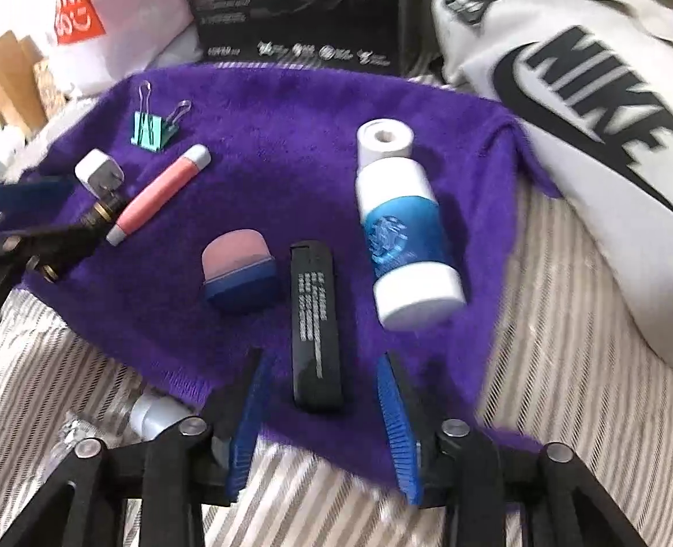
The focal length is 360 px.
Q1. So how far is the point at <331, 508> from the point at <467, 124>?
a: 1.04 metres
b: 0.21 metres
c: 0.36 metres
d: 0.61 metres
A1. b

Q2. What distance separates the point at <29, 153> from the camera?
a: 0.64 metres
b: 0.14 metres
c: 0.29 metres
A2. c

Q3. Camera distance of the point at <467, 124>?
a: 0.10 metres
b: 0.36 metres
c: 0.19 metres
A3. c

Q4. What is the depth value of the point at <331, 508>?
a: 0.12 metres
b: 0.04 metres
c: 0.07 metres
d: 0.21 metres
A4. a

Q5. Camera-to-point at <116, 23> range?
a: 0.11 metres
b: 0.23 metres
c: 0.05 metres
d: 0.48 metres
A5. b

